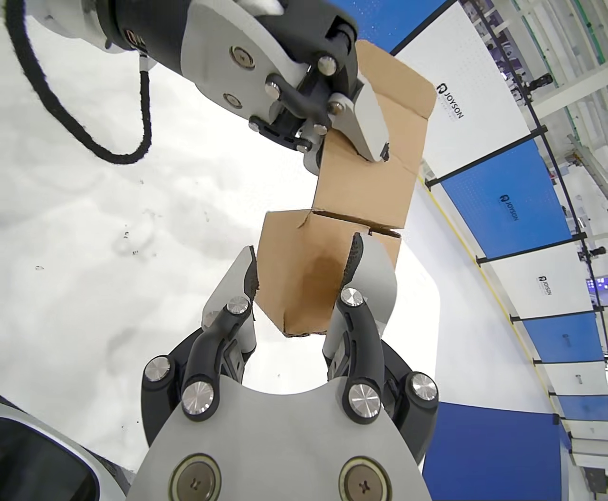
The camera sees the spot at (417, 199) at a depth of 92.6 inches.
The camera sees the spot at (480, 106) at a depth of 76.5 inches.
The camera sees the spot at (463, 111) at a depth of 80.2 inches.
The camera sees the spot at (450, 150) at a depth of 91.6 inches.
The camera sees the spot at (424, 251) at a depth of 82.7 inches.
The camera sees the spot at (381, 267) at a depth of 4.0 inches.
